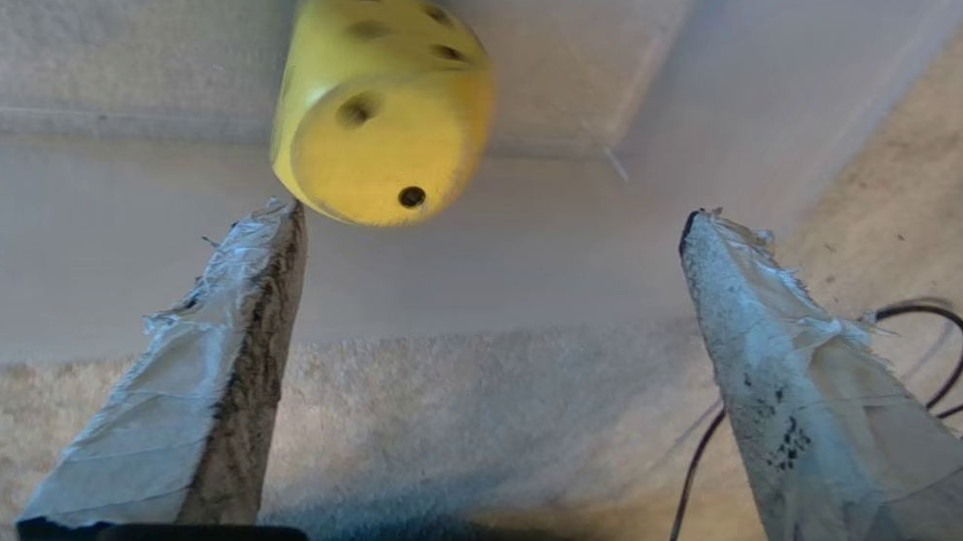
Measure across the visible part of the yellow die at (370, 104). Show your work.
Real size ≈ 5.3 cm
Opposite edges: (281, 87), (489, 128)
Size in pixels = √((489 - 281)² + (128 - 87)²) = 212 px
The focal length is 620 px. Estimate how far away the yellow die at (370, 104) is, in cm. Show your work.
Distance = focal length × real size / size in pixels = 620 × 5.3 / 212 = 15.5 cm
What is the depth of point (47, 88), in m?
0.171
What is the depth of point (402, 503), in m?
0.432
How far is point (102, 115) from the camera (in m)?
0.181
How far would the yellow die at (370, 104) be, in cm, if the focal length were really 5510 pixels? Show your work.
Distance = focal length × real size / size in pixels = 5510 × 5.3 / 212 = 137.8 cm
